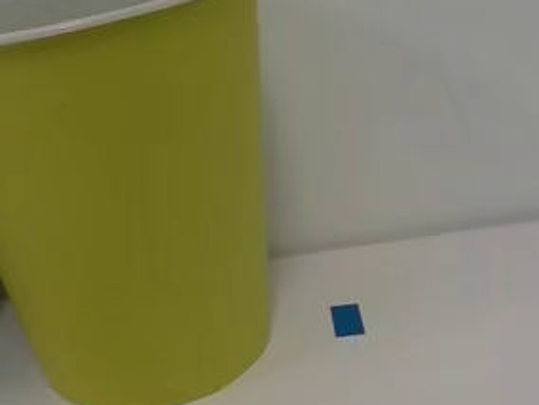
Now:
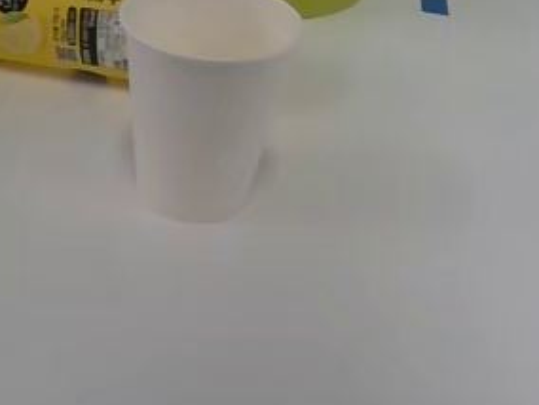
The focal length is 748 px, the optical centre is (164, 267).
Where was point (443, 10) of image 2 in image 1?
[356, 327]
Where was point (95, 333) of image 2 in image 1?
out of view
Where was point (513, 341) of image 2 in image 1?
out of view
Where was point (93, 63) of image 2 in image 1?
out of view
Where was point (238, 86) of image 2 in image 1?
out of view
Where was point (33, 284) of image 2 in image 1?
out of view
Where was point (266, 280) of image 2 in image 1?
out of view
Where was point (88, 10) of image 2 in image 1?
out of view
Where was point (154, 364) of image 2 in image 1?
out of view
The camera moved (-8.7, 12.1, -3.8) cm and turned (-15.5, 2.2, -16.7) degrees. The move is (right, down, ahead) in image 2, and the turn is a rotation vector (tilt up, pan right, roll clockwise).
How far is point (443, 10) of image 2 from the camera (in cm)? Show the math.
In image 1: (356, 327)
Lens distortion: small
With the camera's turn undone = (356, 327) rotated by (15.5, -2.2, 16.7) degrees = (331, 175)
Shift in y = 175 − 10 = 165 px
Pixels from centre = 175 − 267 = -92 px
Depth = (focal length × move down − pixels from centre × move ahead) / shift = (748 × 12.1 − (-92) × (-3.8)) / 165 = (9050.8 − 349.6) / 165 = 8701.2 / 165 = 52.7 cm
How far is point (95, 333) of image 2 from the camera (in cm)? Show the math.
In image 1: out of view, so can't triangulate
Depth ≈ 27.4 cm
